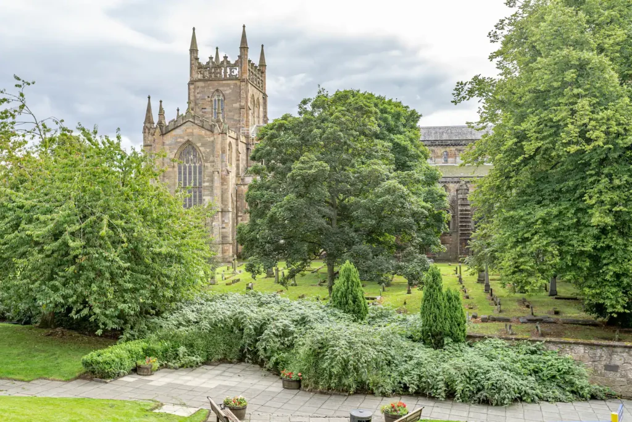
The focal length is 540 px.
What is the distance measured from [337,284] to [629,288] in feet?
31.9

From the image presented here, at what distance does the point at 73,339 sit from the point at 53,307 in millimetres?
2588

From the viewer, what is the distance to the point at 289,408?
14.0 m

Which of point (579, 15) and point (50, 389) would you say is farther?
point (579, 15)

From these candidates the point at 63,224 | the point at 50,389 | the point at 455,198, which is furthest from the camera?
the point at 455,198

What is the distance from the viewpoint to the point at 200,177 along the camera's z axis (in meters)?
54.9

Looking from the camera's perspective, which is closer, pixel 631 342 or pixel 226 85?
pixel 631 342

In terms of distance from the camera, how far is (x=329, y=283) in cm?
2644

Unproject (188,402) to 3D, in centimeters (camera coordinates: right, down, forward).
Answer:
(-336, 504, 1429)

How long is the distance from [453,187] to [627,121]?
130 ft

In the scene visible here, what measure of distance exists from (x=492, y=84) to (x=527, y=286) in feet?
33.8

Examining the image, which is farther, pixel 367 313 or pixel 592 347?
pixel 367 313

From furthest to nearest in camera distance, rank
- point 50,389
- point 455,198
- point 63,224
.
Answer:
point 455,198 > point 63,224 > point 50,389

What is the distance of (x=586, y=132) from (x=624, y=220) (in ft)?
10.7

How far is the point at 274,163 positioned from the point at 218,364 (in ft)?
37.9

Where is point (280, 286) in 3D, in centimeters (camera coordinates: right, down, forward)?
(-238, 505, 3638)

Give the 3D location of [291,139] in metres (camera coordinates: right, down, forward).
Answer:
(-1.18, -3.38, 25.58)

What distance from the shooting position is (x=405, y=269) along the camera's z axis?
24.6m

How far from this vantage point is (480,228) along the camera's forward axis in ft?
92.0

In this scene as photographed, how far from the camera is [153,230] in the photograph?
63.3 feet

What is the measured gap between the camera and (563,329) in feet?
68.0

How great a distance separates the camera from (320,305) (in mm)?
20109

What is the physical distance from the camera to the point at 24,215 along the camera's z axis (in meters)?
18.0
